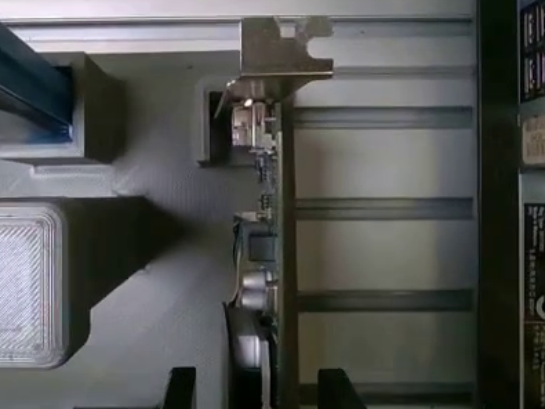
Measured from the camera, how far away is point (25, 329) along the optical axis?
87mm

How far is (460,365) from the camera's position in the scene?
0.244 meters

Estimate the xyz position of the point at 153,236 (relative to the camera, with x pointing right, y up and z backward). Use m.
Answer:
(-0.050, -0.014, -0.227)

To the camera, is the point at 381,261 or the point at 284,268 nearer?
the point at 284,268

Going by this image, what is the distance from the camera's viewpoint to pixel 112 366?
226 millimetres

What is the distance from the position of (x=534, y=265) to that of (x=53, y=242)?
19.6 centimetres

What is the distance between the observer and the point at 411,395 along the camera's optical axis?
9.55 inches

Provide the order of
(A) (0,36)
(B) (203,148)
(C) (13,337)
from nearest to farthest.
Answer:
(C) (13,337), (A) (0,36), (B) (203,148)

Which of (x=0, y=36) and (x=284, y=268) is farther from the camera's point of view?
(x=284, y=268)

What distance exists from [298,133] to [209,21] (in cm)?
6.3

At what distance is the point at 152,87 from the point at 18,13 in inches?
2.81

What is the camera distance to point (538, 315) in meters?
0.225

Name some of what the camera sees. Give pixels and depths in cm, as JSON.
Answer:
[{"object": "gpu", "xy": [268, 238], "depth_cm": 15.8}]

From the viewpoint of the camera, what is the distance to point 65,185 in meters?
0.224

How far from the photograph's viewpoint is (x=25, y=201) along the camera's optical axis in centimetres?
8.9

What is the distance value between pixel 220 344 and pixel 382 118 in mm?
120

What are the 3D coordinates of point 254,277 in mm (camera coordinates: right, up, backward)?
(-6, -21, -159)

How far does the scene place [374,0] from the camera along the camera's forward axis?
0.789ft
